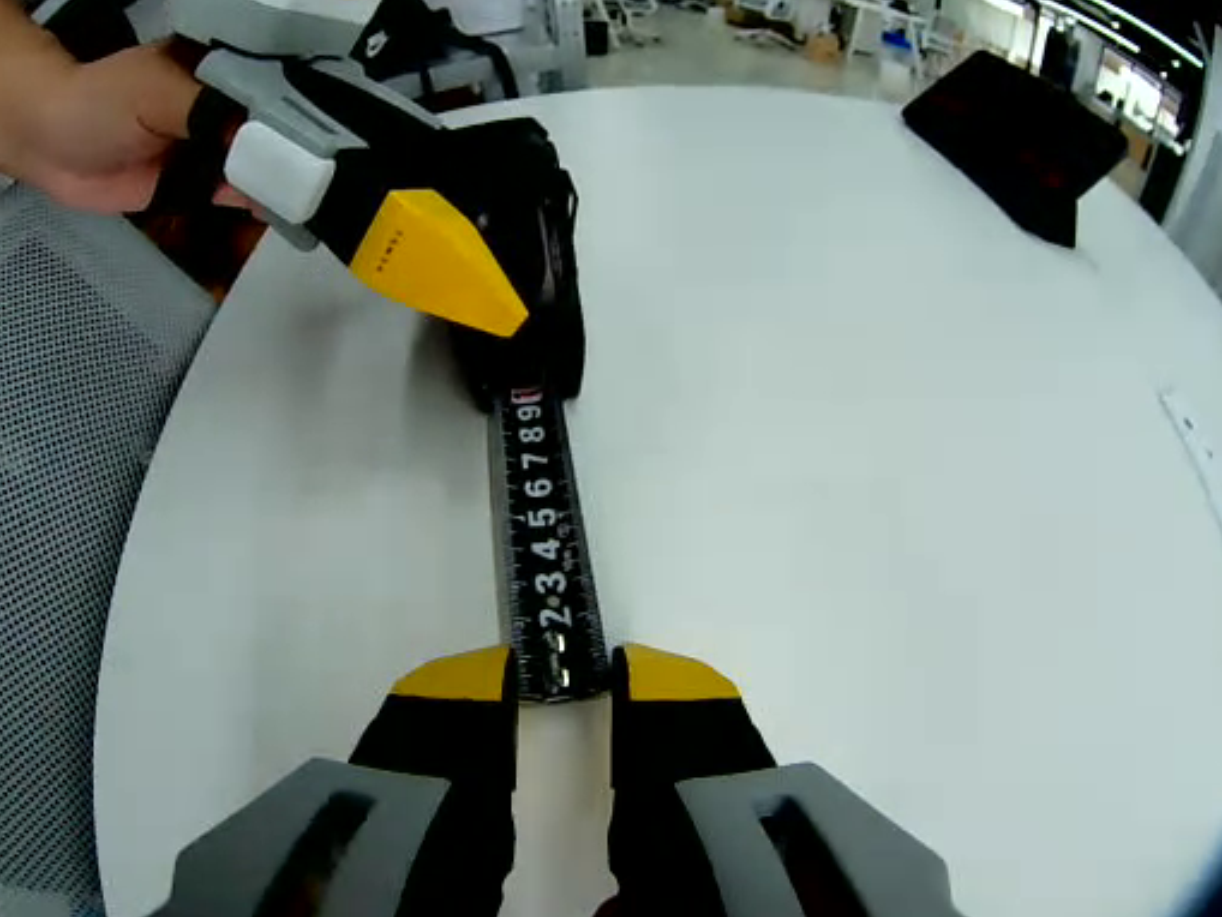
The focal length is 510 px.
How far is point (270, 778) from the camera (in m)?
0.10
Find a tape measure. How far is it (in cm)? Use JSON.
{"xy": [550, 589], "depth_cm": 11.8}
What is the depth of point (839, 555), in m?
0.14
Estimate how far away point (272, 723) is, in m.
0.12
